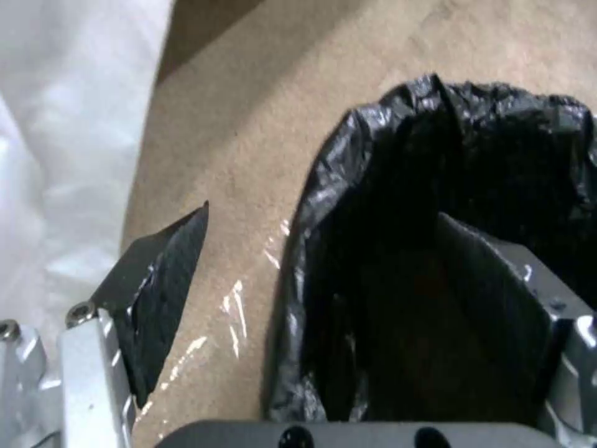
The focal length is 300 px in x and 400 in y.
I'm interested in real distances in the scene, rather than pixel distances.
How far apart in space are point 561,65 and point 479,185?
0.94m

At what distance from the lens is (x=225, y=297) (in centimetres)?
38.5

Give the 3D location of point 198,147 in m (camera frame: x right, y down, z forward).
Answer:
(-0.153, -0.087, 0.465)

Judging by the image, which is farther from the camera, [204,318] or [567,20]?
[567,20]

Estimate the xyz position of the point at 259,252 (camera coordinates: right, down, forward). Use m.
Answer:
(-0.054, 0.032, 0.417)

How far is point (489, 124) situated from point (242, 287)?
30.5 cm

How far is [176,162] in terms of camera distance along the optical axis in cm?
44.5

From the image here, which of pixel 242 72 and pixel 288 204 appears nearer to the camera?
pixel 288 204

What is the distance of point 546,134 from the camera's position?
0.17 meters

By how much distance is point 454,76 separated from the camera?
0.69 meters

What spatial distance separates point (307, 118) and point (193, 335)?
1.081ft

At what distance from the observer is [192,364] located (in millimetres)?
348

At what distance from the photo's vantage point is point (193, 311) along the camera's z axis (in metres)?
0.37

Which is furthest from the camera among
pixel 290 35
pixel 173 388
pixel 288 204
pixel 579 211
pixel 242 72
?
pixel 290 35

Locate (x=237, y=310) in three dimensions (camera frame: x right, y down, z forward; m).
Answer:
(-0.077, 0.084, 0.382)

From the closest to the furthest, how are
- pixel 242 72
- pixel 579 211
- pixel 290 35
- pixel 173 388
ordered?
pixel 579 211 → pixel 173 388 → pixel 242 72 → pixel 290 35

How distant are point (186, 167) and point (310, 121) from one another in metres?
0.22

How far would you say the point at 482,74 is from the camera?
0.73 meters

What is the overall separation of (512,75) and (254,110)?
67.2 centimetres

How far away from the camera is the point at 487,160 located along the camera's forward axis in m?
0.18

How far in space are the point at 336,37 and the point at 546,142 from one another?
54.5cm

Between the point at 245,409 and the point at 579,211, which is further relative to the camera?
the point at 245,409

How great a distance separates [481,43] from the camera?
78.2 centimetres
